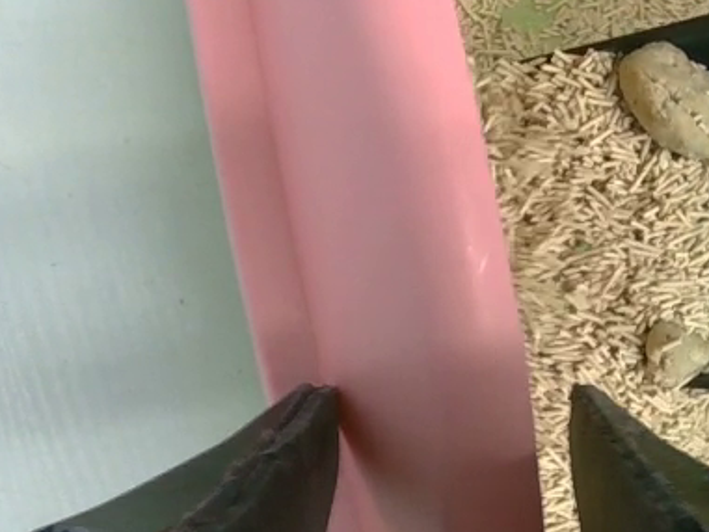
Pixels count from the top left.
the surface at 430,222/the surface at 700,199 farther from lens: the surface at 700,199
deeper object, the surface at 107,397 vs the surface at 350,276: the surface at 107,397
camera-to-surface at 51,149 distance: 9.0 inches
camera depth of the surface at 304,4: 4.6 inches
